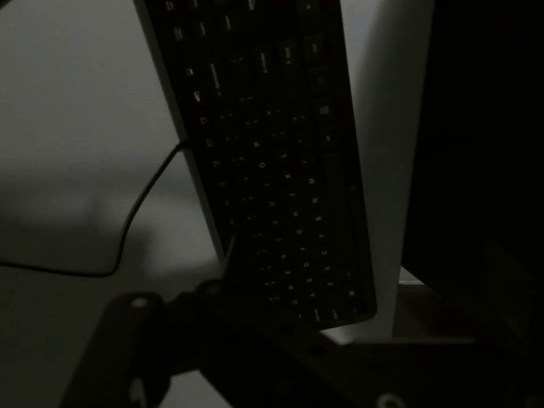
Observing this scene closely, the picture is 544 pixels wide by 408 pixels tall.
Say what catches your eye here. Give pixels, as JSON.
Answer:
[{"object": "thin cord", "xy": [41, 269]}]

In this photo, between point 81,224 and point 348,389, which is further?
point 81,224

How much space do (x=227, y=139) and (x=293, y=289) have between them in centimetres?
16.9

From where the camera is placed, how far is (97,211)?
40.2 centimetres

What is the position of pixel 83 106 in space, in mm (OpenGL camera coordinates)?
(-158, 82, -355)

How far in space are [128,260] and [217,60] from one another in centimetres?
22.8

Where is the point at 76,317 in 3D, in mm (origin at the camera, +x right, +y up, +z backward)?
(-216, -126, -469)

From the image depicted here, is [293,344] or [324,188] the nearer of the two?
[293,344]

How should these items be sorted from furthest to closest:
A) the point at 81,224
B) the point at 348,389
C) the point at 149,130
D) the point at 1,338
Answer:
1. the point at 1,338
2. the point at 81,224
3. the point at 149,130
4. the point at 348,389

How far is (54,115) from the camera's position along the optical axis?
360 millimetres

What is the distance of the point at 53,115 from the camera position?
1.181ft

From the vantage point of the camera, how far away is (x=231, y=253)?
0.460 ft

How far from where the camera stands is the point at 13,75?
346 mm

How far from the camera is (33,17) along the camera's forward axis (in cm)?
32.4

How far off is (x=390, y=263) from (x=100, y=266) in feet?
0.973

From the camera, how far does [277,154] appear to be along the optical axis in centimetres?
34.9

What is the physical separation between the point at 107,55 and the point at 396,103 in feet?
0.775

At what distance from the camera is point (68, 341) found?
0.488m
